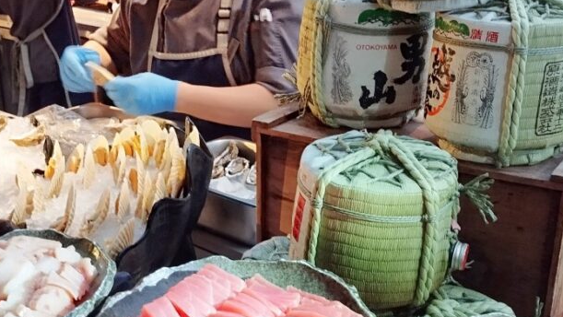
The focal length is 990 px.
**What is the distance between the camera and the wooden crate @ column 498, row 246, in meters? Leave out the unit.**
1.74

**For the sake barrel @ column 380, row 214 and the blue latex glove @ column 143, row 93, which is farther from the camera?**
blue latex glove

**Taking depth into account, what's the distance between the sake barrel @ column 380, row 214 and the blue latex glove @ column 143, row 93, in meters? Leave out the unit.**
1.18

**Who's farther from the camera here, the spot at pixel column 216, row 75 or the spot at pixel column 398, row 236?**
spot at pixel column 216, row 75

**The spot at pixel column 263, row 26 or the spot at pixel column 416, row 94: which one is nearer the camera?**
spot at pixel column 416, row 94

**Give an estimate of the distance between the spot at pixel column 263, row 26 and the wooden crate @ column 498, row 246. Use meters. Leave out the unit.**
1.17

